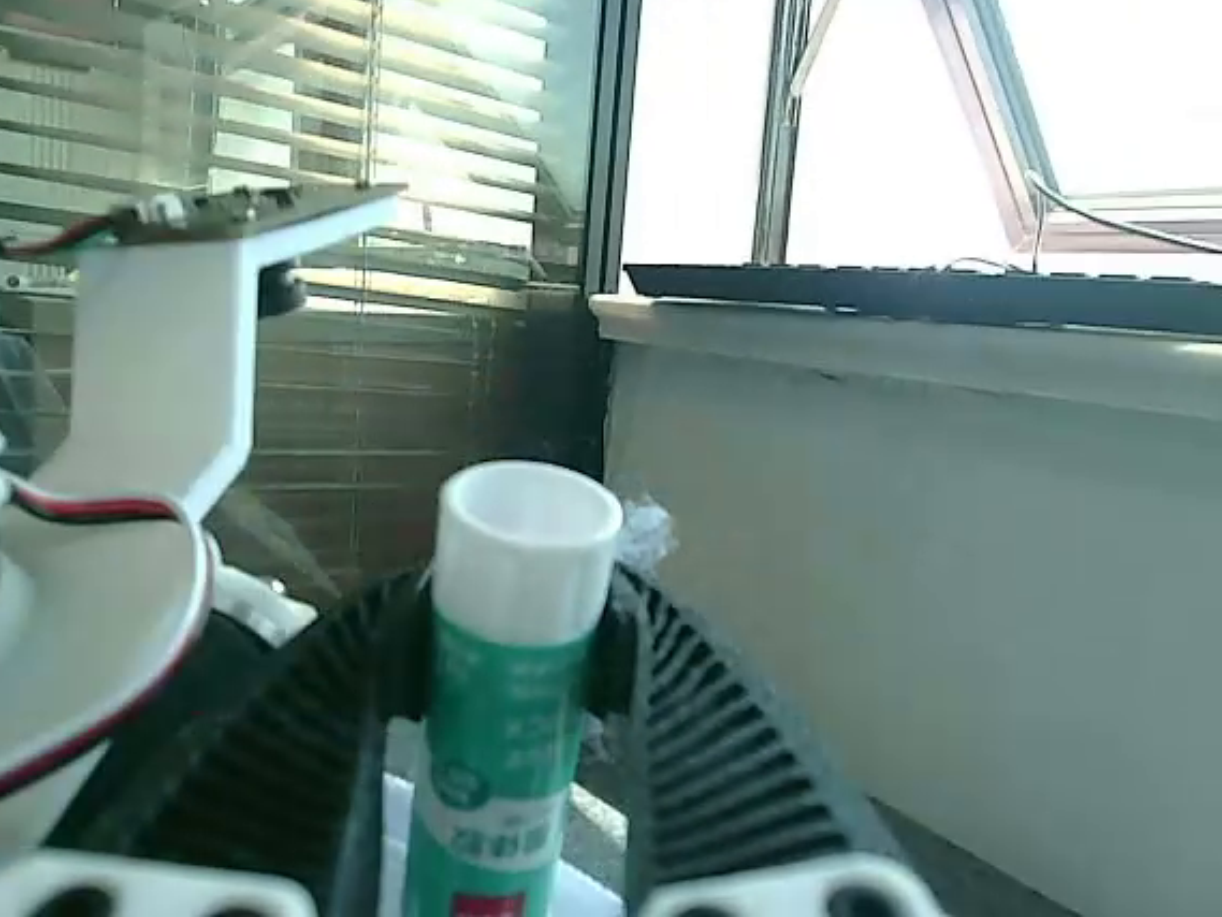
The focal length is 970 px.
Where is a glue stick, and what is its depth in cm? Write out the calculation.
Location: (501, 746)
Endpoints: (429, 683), (582, 705)
Span in the image = sqrt((582 - 429)**2 + (705 - 683)**2) = 155 px
Real span ~ 1.8 cm
Distance from the camera = focal length * real span / span in the image = 970 * 1.8 / 155 = 11.3 cm
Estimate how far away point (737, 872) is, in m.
0.078
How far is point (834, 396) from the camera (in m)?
0.565
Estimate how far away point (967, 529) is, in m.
0.495
